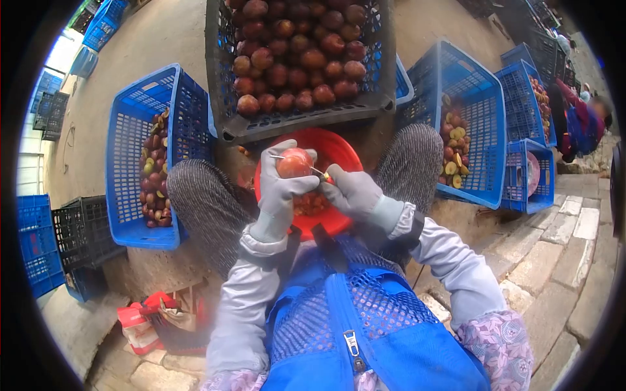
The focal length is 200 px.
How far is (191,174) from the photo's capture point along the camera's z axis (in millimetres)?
278

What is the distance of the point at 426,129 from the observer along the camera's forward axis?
0.319m

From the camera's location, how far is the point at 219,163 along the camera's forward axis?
72.3 cm

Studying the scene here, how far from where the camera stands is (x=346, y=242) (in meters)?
0.366

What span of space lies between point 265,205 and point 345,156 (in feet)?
1.035

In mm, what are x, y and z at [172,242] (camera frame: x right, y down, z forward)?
(-411, 134, 425)

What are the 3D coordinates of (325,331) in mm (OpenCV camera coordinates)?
(4, 127, 152)

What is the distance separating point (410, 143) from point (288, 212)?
24.4cm

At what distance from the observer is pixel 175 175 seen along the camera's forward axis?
0.267 metres

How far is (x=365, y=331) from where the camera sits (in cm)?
14.0

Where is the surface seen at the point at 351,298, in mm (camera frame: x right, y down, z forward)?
(29, 103, 176)

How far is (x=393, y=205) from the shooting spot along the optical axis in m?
0.303

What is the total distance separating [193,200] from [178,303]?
51.0 cm

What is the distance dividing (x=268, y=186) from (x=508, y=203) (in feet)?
3.569

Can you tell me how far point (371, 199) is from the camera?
0.294 metres

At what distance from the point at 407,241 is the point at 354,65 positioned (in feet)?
1.331

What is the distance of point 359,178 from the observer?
0.292 metres
